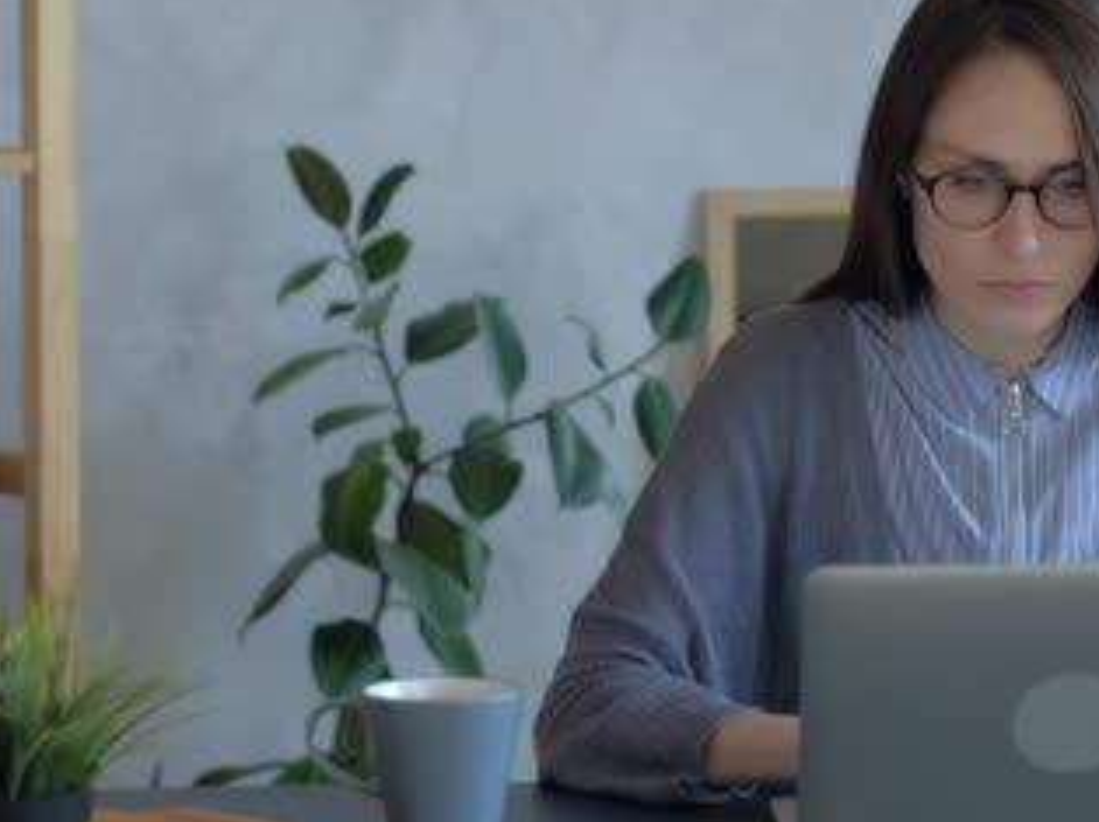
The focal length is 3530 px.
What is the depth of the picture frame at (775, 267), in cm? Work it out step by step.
Endpoints: (715, 188), (715, 354)
Actual size ≈ 21.0 cm
Apparent size = 354 − 188 = 166 px
Depth = focal length × actual size / apparent size = 3530 × 21.0 / 166 = 446.6 cm
